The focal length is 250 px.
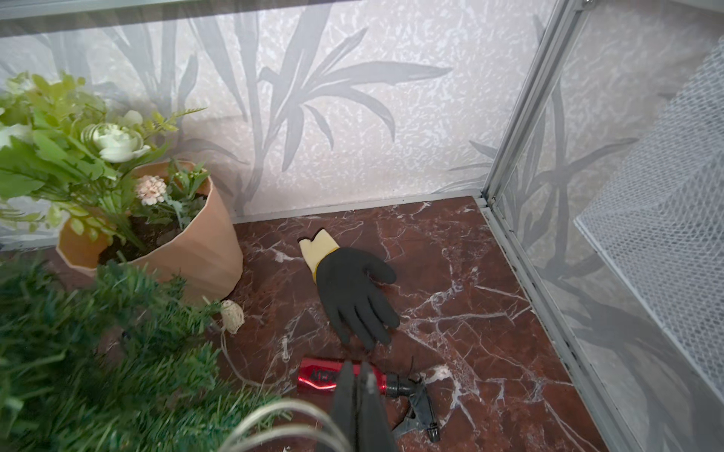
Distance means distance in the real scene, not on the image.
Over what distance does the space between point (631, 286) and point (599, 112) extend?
260 mm

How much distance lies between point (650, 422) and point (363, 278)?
421mm

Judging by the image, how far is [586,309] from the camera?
0.414 metres

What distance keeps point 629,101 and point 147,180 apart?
659mm

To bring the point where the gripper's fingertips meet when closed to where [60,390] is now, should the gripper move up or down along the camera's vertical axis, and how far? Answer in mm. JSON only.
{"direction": "down", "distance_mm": 42}

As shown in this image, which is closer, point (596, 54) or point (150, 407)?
point (150, 407)

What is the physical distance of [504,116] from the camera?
19.68 inches

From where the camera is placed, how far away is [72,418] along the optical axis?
14.4 centimetres

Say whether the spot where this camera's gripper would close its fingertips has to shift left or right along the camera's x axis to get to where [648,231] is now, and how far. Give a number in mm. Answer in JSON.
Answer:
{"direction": "right", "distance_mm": 255}

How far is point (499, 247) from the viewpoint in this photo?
0.501m

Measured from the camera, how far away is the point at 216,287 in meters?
0.430

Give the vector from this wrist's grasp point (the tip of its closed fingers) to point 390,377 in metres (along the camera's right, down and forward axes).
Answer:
(0.049, 0.139, 0.249)

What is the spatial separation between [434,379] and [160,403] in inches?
12.95

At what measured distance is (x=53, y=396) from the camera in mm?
150

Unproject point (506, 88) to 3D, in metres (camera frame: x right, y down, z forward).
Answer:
(0.278, -0.236, 0.461)

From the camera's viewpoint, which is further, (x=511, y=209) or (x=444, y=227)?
(x=511, y=209)

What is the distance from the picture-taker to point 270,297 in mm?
466

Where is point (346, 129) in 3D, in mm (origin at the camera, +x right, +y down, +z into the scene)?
(-13, -178, 495)

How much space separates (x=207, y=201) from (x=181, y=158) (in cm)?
22.0

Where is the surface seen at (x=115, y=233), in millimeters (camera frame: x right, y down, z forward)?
(-356, 8, 380)

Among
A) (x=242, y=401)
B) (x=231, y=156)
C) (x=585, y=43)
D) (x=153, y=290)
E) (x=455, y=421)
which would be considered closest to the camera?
(x=153, y=290)

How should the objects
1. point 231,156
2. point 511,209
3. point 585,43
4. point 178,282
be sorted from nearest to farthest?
1. point 178,282
2. point 585,43
3. point 231,156
4. point 511,209

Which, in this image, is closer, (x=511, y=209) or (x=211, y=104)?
(x=211, y=104)

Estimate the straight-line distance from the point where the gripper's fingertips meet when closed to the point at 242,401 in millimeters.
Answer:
194

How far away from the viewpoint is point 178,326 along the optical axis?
0.257 metres

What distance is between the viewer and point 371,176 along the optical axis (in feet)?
1.896

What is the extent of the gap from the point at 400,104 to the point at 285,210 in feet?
1.109
